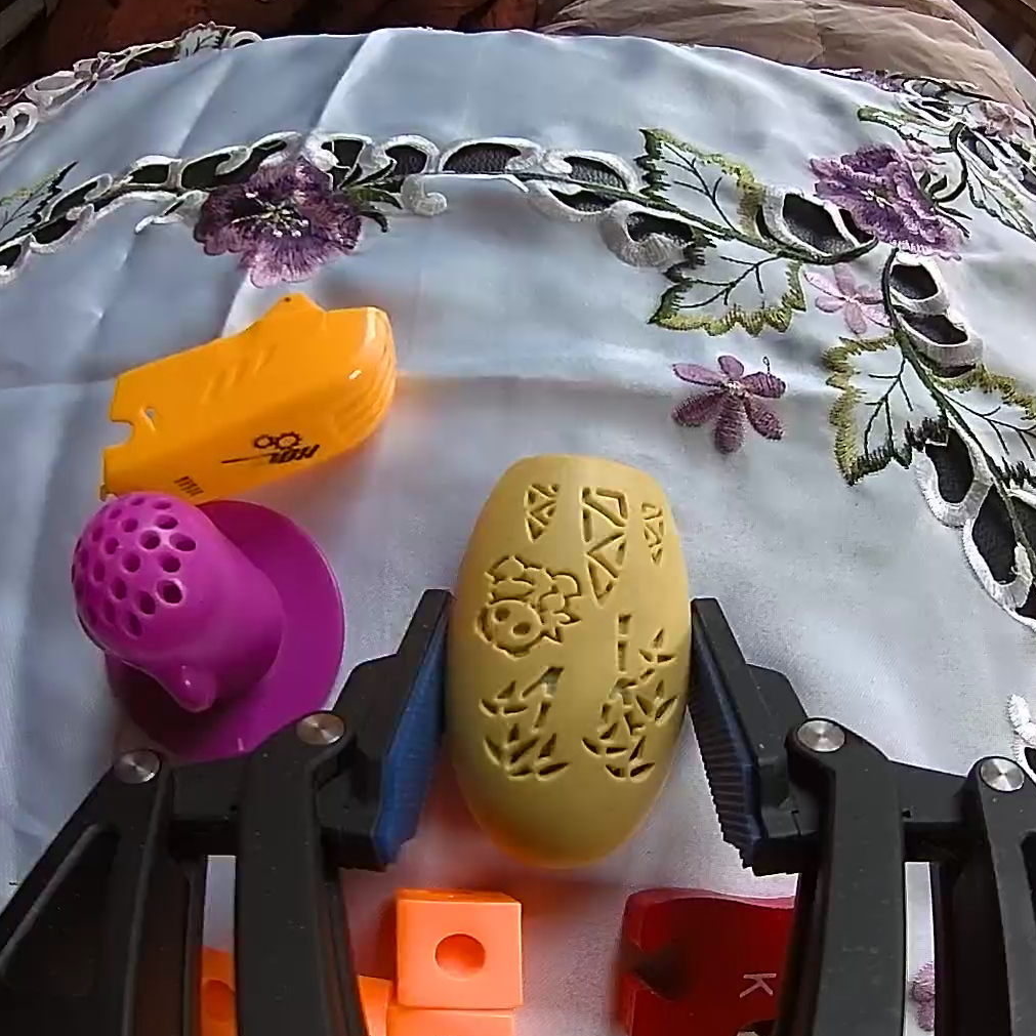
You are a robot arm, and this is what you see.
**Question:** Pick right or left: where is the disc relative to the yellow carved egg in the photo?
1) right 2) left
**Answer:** 2) left

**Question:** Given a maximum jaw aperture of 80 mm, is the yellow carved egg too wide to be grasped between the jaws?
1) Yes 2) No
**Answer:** 2) No

